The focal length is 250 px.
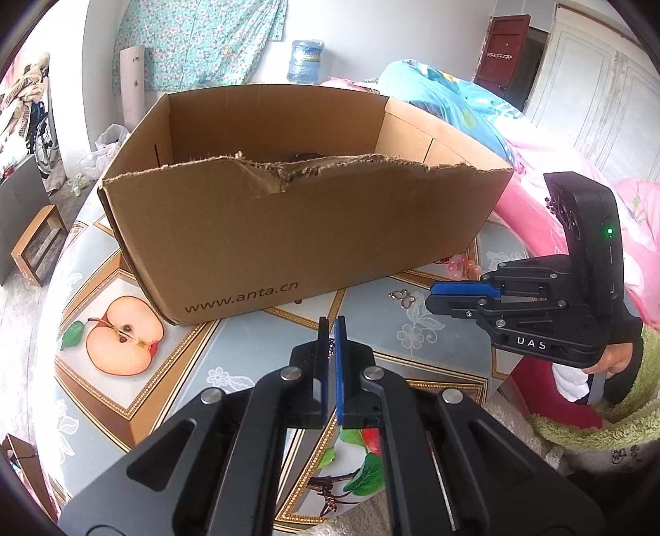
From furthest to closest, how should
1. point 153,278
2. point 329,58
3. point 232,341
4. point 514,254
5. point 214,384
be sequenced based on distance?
point 329,58, point 514,254, point 232,341, point 214,384, point 153,278

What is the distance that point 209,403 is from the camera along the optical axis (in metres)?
0.06

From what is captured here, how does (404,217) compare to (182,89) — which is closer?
(404,217)

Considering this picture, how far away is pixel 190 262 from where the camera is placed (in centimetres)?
11.2

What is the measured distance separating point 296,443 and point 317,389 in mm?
73

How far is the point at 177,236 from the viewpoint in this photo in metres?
0.10

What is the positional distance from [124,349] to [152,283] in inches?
2.70

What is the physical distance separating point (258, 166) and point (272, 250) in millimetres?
52

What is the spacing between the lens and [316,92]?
265mm

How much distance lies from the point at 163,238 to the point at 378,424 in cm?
11.2

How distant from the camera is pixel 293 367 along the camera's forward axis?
82mm

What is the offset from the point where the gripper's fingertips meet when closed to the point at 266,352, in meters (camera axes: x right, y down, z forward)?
(-0.042, 0.023, 0.021)

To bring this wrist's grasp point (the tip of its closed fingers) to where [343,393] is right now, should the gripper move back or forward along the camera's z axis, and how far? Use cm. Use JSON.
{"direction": "back", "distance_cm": 5.7}

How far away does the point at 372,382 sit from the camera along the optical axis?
75 millimetres

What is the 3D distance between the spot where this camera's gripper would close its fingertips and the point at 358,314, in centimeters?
5.8

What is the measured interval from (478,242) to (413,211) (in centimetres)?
17.1

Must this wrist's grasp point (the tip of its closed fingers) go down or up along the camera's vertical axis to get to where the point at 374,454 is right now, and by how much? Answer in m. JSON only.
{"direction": "down", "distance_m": 0.078}

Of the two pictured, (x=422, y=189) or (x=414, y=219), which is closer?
(x=422, y=189)

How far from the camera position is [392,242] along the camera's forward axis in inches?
6.99

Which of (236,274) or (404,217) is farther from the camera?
(404,217)

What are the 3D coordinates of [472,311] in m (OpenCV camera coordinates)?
(0.101, 0.035, 0.160)

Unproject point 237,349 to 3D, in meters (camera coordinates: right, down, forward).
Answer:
(-0.061, 0.056, 0.149)

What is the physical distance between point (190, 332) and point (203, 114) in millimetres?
234

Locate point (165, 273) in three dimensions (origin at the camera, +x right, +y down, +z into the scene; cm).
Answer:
(-8.5, 0.6, 10.9)

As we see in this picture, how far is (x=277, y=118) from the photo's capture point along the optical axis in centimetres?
27.1

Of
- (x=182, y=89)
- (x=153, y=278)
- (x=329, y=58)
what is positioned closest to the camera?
(x=153, y=278)

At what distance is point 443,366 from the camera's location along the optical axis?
164 millimetres
